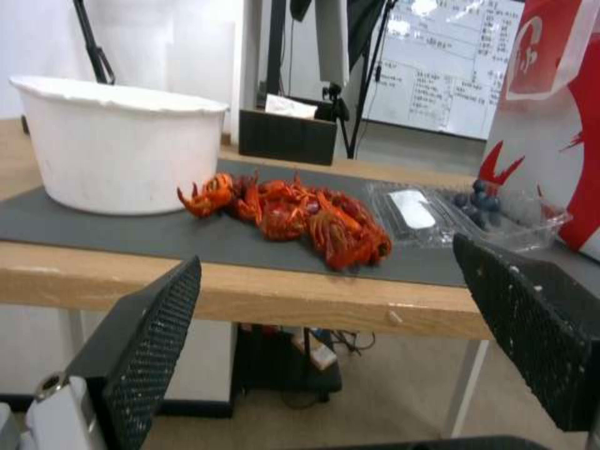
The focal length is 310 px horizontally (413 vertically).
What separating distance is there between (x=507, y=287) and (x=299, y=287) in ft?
0.568

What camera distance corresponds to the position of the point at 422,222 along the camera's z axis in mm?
369

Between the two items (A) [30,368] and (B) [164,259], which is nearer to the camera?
(B) [164,259]

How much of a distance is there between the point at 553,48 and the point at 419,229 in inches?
12.95

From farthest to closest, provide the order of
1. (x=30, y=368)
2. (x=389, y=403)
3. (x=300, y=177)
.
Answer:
(x=389, y=403) > (x=30, y=368) > (x=300, y=177)

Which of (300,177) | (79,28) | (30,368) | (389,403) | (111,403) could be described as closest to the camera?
(111,403)

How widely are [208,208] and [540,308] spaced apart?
284mm

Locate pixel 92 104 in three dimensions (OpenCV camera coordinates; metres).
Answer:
(-0.181, -0.080, 0.262)

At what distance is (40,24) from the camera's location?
70.5 cm

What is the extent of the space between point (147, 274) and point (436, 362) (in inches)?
63.28

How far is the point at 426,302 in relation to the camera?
0.839 feet

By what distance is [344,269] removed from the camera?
0.282m

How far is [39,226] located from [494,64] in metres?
3.210

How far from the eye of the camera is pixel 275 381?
1.165m

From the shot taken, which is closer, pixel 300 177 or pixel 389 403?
pixel 300 177

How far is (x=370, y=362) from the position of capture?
1445 mm

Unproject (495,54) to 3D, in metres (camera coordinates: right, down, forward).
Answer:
(1.670, -1.113, 2.595)

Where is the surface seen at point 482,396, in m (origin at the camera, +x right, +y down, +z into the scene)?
(0.837, 0.583, 1.396)

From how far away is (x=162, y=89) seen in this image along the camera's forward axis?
777 mm

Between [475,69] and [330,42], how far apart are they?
74.09 inches

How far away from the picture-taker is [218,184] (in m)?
0.350

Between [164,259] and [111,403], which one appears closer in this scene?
[111,403]

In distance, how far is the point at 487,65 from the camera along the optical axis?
8.586 ft
